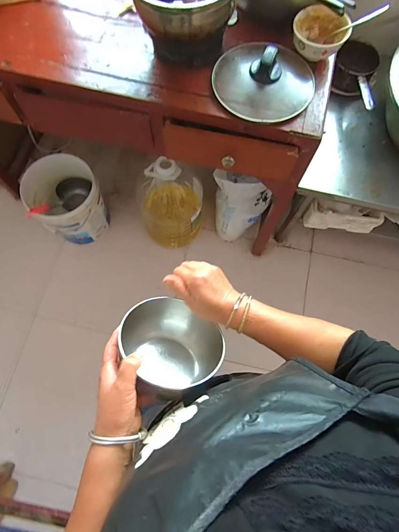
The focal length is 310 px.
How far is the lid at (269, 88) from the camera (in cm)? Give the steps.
Opposite edges: (211, 83), (315, 83)
True span ≈ 24.1 cm
Span in pixels = 315 − 211 = 104 px
Depth = focal length × true span ÷ span in pixels = 310 × 24.1 ÷ 104 = 71.8 cm
